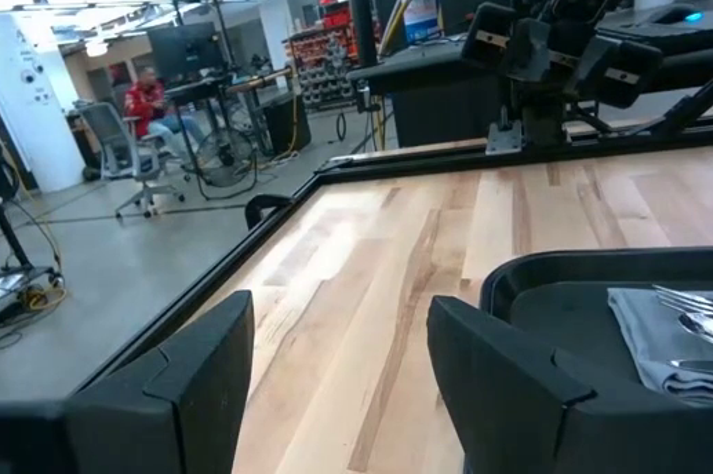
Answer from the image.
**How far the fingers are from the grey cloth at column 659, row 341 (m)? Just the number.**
0.296

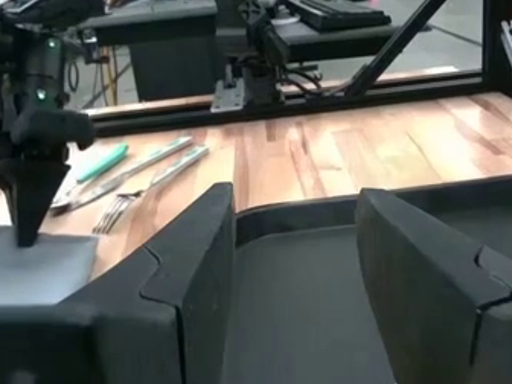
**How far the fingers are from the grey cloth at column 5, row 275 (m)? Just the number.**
0.411

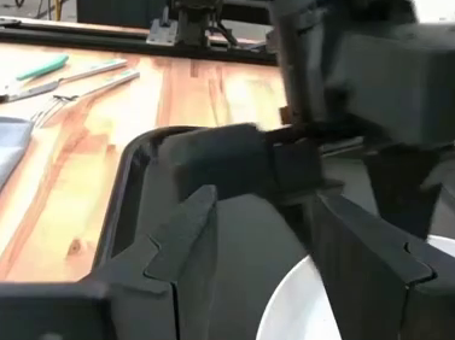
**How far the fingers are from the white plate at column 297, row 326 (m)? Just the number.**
0.162

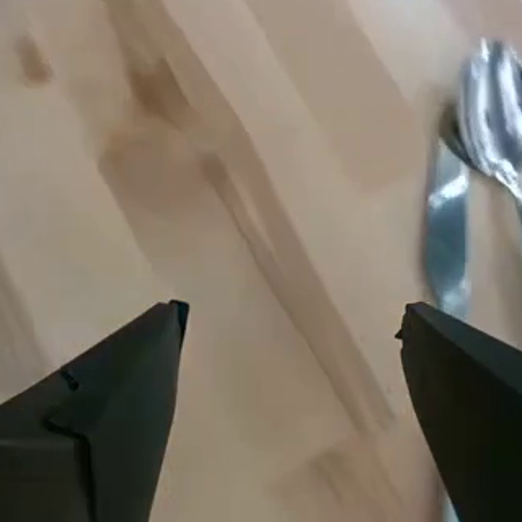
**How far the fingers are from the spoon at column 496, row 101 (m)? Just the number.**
0.177

